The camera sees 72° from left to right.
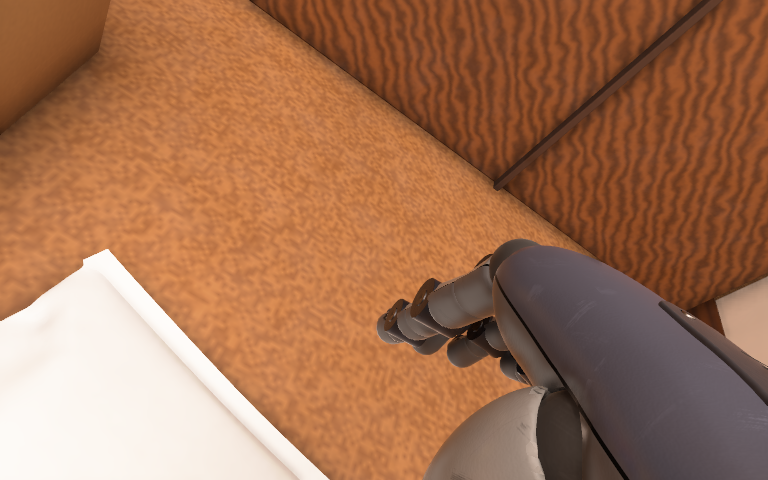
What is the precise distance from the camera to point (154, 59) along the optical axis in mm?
546

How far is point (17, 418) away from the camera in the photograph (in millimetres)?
283

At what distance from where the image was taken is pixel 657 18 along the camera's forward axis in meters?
0.59

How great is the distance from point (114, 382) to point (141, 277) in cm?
11.2

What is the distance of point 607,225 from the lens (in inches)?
31.39

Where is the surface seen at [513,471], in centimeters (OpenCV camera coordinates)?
(2.2, 4.0, 9.0)

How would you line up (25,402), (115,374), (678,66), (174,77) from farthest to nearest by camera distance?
1. (678,66)
2. (174,77)
3. (115,374)
4. (25,402)

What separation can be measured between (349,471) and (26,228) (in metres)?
0.31

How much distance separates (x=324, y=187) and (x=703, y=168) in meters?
0.51

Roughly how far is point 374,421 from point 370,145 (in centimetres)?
35.1

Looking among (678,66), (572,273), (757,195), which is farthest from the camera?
(757,195)

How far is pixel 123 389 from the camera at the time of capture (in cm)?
32.4

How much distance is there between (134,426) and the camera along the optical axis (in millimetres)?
315

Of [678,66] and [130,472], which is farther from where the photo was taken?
[678,66]

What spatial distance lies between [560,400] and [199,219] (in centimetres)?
43.0

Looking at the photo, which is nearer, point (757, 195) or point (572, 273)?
point (572, 273)

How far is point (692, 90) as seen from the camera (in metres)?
0.64

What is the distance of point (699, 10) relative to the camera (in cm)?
56.5

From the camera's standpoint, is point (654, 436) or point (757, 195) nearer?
point (654, 436)

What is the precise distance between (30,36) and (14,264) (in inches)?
6.34

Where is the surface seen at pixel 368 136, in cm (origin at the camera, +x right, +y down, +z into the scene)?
(-2.0, -13.4, 68.1)

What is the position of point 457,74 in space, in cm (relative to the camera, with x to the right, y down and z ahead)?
(9.7, -21.8, 69.3)

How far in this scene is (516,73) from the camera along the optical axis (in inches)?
26.51
